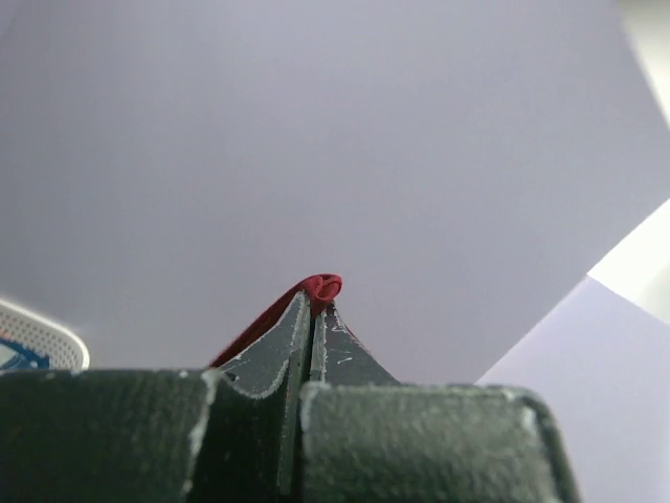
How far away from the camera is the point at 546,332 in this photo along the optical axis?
1.028 meters

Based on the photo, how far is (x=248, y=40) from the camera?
64.0 cm

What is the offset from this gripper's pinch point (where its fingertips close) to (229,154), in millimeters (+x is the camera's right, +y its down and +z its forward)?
(-174, -190, 559)

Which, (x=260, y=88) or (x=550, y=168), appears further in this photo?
(x=550, y=168)

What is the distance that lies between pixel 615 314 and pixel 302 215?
0.764m

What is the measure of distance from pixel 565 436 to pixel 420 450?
1.050 m

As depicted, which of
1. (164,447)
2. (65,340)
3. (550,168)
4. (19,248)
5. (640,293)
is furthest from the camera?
(640,293)

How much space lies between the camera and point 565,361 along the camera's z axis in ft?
3.163

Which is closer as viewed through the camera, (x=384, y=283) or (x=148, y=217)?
(x=148, y=217)

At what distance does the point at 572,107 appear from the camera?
2.601ft

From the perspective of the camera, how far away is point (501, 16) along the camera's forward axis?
694 mm

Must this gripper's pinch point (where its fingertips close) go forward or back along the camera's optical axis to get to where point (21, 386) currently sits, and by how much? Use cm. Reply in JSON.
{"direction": "back", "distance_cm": 11.6}

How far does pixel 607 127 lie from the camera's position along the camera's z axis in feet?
2.718

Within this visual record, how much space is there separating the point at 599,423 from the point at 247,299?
0.777 m

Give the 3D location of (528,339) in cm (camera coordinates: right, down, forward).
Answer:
(50.4, 21.9, 105.5)

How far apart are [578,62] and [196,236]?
78.2cm

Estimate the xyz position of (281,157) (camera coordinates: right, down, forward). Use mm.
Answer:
(-93, -171, 729)

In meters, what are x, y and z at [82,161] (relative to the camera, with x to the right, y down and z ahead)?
(-0.412, -0.151, 0.665)

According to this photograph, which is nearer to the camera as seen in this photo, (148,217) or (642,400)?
(148,217)

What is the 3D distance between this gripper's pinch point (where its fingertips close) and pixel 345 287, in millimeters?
731

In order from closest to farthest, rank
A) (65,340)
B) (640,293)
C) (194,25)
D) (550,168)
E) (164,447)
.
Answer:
1. (164,447)
2. (194,25)
3. (65,340)
4. (550,168)
5. (640,293)

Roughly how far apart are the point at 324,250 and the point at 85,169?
1.451ft

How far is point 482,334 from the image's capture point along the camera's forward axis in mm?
1027

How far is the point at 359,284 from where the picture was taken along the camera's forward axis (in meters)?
0.881

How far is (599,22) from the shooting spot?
2.405 ft

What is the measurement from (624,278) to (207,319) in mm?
964

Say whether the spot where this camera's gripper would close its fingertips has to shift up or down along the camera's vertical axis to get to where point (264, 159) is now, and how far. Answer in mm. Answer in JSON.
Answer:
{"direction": "up", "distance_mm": 184}
